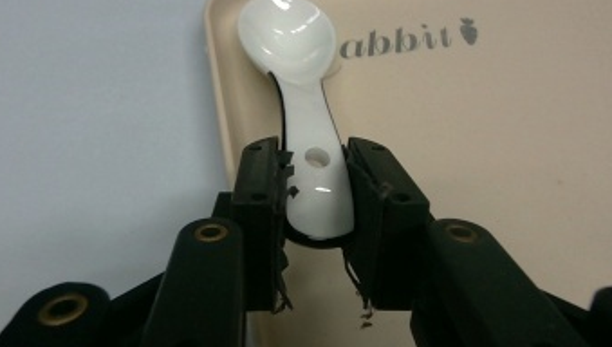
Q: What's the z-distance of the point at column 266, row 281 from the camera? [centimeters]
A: 8.0 centimeters.
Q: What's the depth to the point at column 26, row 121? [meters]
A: 0.148 meters.
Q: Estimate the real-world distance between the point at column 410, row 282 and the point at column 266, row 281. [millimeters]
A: 30 millimeters.
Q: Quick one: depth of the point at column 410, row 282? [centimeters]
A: 8.3 centimeters.
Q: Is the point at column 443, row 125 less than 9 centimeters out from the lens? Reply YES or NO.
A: NO.
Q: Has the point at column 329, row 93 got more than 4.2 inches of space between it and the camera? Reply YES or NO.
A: YES.
